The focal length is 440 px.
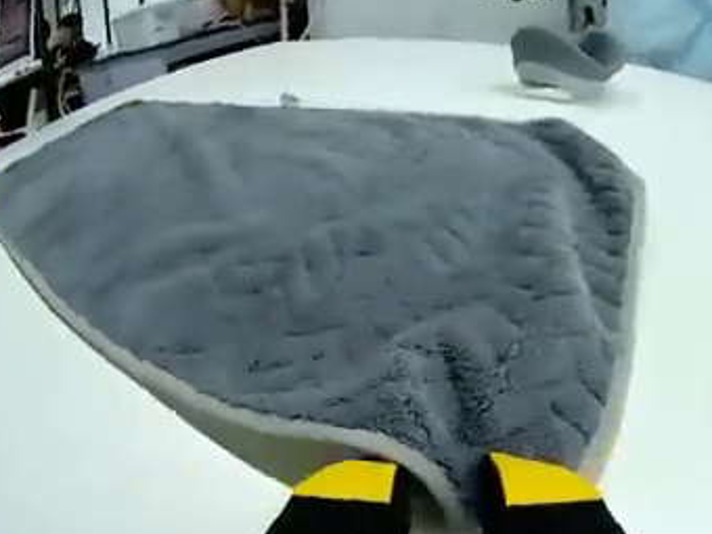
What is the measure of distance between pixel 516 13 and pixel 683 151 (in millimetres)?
2320

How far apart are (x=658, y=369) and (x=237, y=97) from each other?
57.3cm

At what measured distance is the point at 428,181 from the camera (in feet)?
0.864

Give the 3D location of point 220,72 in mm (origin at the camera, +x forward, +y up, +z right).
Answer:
(789, 375, -283)

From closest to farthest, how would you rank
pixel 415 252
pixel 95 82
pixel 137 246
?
pixel 415 252 < pixel 137 246 < pixel 95 82

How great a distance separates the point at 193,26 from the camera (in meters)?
2.161

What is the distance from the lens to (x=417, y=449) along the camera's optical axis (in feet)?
0.346

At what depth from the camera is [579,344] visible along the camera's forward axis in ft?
0.420

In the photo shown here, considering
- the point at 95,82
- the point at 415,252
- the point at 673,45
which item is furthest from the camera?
the point at 95,82

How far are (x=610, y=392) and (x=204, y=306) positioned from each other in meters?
0.161

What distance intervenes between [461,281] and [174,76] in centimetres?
92.1

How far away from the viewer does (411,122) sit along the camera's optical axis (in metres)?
0.364

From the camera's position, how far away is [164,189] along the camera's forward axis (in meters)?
0.301

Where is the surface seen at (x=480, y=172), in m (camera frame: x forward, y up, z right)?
(0.265, 0.060, 0.077)

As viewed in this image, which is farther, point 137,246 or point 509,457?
point 137,246

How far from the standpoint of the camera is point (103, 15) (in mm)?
4246

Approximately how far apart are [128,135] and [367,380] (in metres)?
0.440

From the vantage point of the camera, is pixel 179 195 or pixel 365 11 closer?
pixel 179 195

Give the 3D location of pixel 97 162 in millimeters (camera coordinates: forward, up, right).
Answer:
(377, 97, -263)

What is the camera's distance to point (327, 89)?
21.36 inches

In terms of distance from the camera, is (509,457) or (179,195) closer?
(509,457)

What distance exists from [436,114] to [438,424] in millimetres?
327

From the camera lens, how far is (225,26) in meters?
2.249
